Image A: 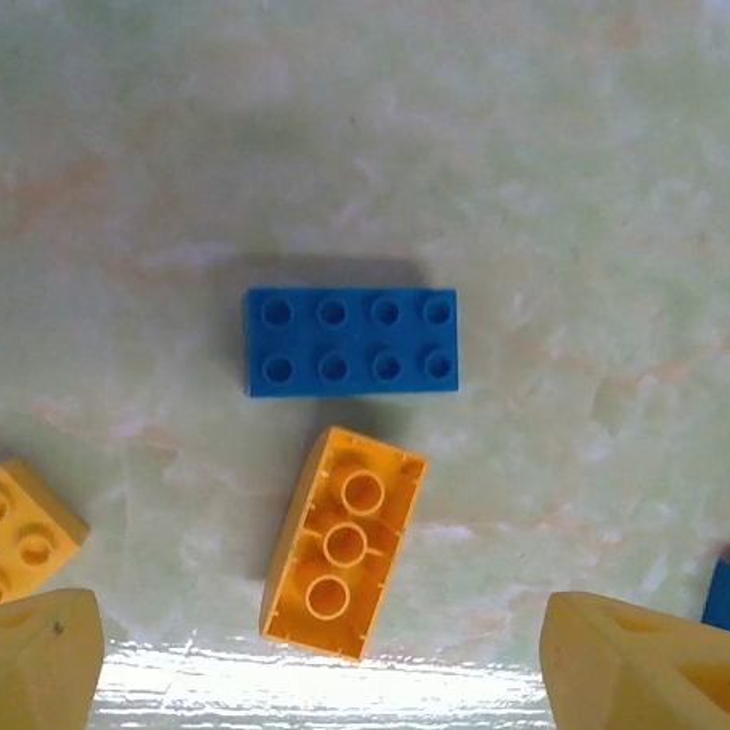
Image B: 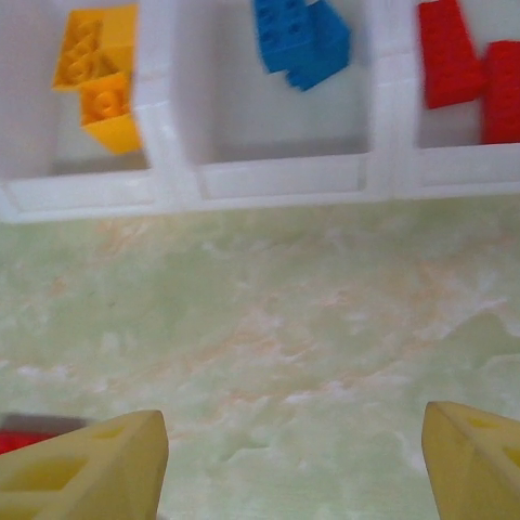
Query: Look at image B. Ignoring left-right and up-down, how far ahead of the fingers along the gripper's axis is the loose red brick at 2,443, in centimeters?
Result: 10.7 centimetres.
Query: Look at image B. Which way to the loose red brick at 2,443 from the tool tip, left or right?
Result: Left.
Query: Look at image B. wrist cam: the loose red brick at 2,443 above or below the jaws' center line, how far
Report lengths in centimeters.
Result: Down: 12.7 centimetres.
